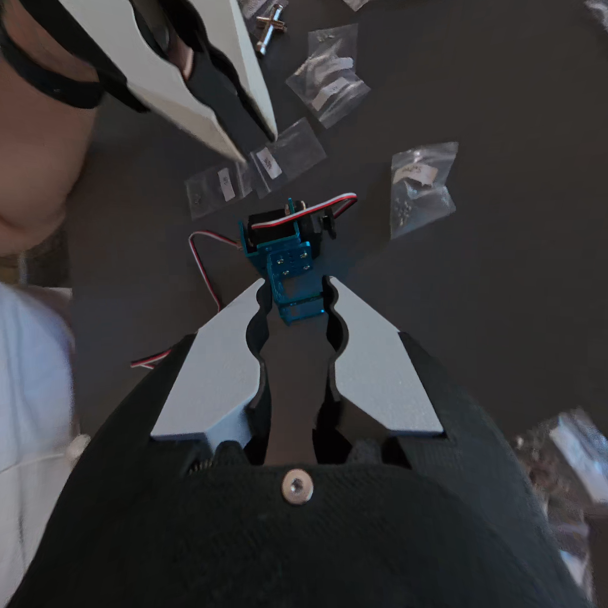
How far does the camera sit from the black servo at pixel (269, 224) in centimeters?

14.0

How far apart, point to point, are the black servo at pixel (269, 224) and the blue metal bracket at pixel (293, 303) in centimeters?

4.4

Estimate how far from the lens the cross wrench at pixel (271, 26) is. Answer in centimeters.

22.5

Taking 7cm as the threshold, is point (550, 409) beyond it from the camera? Answer yes or no.

yes

Compute the depth of the blue metal bracket at pixel (293, 303) in camera coordinates. Answer in centimeters.

13.4

